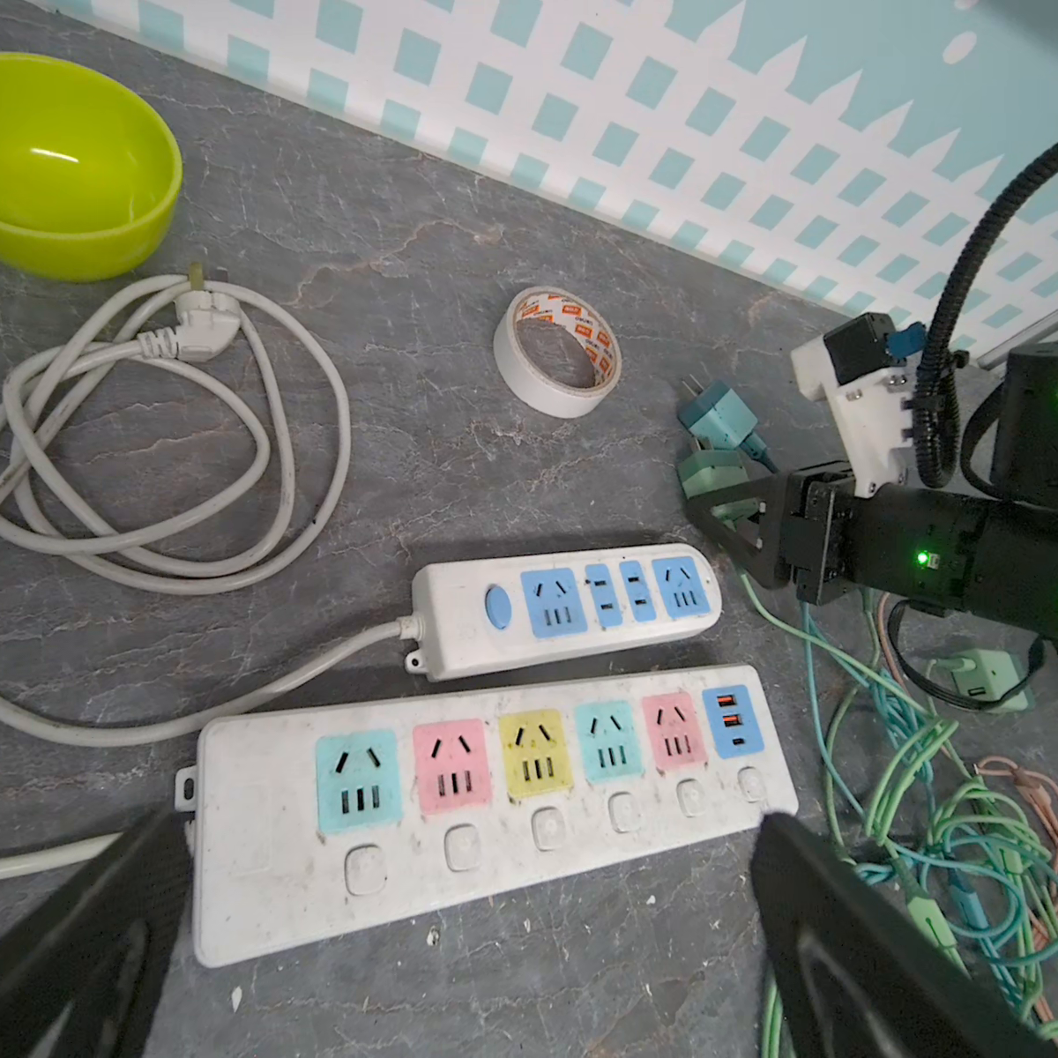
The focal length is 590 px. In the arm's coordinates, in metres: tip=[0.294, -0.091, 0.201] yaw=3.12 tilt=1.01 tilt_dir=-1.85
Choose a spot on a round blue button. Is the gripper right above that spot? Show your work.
Round blue button: pixel (498, 607)
Spot straight below the gripper: (307, 849)
Error right in the image: about 0.082 m
Error up in the image: about 0.100 m
Image right, in the arm's axes = (cos(yaw), sin(yaw)) = (cos(3.12), sin(3.12)) = (-1.000, 0.022)
Image up, in the arm's axes = (-sin(yaw), cos(yaw)) = (-0.022, -1.000)
Move = error right * image right + error up * image up = 0.082 * (-1.000, 0.022) + 0.100 * (-0.022, -1.000) = (-0.084, -0.098) m
Goal = tip + move = (0.294, -0.091) + (-0.084, -0.098) = (0.210, -0.189) m
Length of the move = sqrt((-0.084)^2 + (-0.098)^2) = 0.129 m
Lined up (within 0.02 m)? 0.129 >= 0.02, so no
